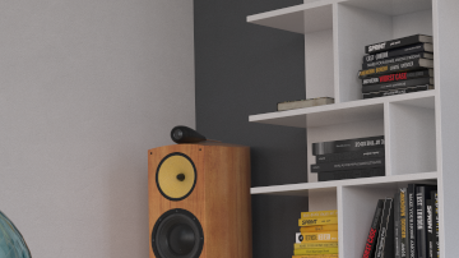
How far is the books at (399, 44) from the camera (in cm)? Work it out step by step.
Edges: (365, 50), (432, 36)
Real size ≈ 22.5 cm
Apparent size = √((432 − 365)² + (50 − 36)²) = 68 px
Focal length ≈ 1130 px
Distance from the camera = focal length × real size ÷ apparent size = 1130 × 22.5 ÷ 68 = 373.9 cm
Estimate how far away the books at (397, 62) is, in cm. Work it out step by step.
Edges: (362, 66), (433, 60)
Real size ≈ 23.1 cm
Apparent size = √((433 − 362)² + (66 − 60)²) = 71 px
Distance from the camera = focal length × real size ÷ apparent size = 1130 × 23.1 ÷ 71 = 367.6 cm
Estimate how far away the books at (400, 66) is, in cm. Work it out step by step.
Edges: (359, 72), (433, 60)
Real size ≈ 24.5 cm
Apparent size = √((433 − 359)² + (72 − 60)²) = 75 px
Distance from the camera = focal length × real size ÷ apparent size = 1130 × 24.5 ÷ 75 = 369.1 cm
